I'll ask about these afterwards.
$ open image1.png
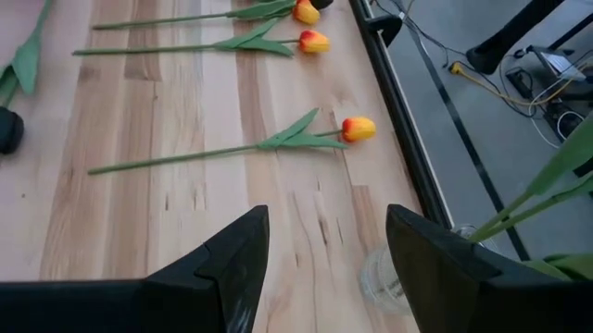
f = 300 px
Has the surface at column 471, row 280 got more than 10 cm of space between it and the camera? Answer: no
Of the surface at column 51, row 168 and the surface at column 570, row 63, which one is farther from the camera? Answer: the surface at column 570, row 63
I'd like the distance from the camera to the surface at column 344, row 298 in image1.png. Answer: 30.9 cm
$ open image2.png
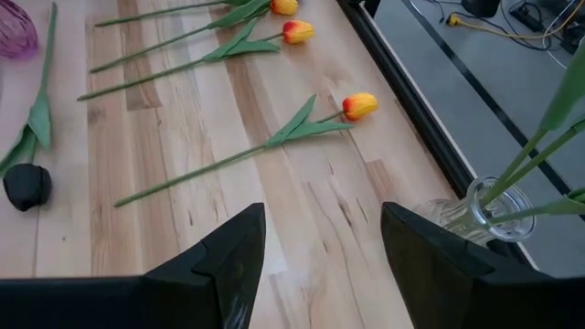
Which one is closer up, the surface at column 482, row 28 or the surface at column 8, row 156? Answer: the surface at column 8, row 156
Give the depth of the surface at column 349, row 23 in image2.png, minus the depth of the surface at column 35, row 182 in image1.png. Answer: 23.2 cm
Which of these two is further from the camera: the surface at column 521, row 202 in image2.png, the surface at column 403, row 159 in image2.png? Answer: the surface at column 403, row 159 in image2.png
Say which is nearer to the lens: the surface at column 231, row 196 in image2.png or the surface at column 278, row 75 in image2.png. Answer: the surface at column 231, row 196 in image2.png
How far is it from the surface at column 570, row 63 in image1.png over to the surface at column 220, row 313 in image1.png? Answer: 353.8 cm
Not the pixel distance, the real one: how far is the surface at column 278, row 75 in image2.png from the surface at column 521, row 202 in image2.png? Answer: 32.2 cm
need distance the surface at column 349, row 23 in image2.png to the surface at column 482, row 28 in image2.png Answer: 215.0 cm
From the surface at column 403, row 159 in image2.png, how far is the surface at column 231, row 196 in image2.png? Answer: 21.9 cm
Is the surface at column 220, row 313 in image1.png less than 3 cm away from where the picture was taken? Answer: no
